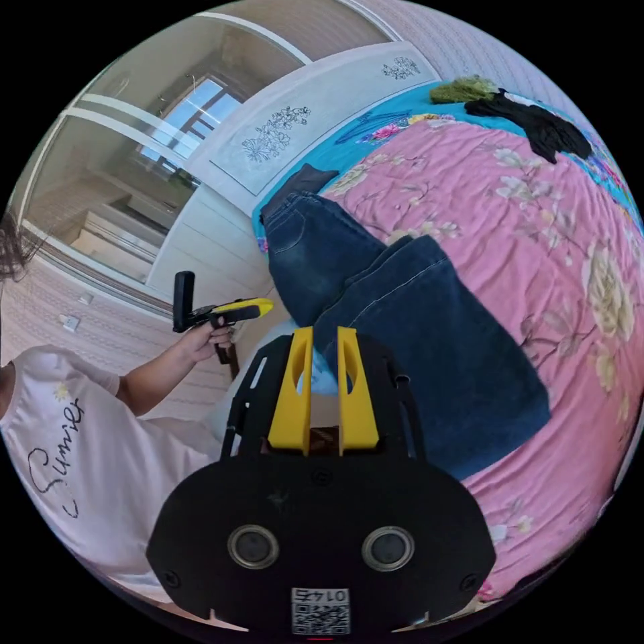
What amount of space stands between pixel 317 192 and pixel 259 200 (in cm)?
71.9

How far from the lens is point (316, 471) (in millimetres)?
46

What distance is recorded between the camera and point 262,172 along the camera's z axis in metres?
1.061

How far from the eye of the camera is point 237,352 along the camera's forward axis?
2.193 meters

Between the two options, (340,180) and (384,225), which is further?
(340,180)

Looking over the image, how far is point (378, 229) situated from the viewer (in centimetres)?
44.4

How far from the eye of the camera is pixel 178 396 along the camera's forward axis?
1.282 metres

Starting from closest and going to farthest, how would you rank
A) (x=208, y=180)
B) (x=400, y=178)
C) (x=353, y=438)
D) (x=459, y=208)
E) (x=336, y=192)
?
(x=353, y=438) < (x=459, y=208) < (x=400, y=178) < (x=336, y=192) < (x=208, y=180)

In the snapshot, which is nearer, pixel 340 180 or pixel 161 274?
pixel 340 180

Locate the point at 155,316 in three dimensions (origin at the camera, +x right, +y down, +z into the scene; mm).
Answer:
(-1728, -139, 1470)

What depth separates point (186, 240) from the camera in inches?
48.61

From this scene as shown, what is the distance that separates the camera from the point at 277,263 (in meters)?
0.617

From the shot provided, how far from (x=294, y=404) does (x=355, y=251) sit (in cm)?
44.2

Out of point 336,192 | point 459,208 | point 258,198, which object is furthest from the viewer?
point 258,198

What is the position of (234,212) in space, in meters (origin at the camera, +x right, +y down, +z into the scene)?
(-0.750, -0.986, 1.286)

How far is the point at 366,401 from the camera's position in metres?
0.073

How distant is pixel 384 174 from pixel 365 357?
751mm

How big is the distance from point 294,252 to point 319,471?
2.019 feet

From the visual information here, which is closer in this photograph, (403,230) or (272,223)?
(403,230)

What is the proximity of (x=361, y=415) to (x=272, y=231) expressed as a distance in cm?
81.3

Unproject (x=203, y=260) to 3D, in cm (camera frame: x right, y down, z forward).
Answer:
(-110.8, -64.1, 145.2)

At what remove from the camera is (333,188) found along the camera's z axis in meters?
0.682

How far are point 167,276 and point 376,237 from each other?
1.832 meters
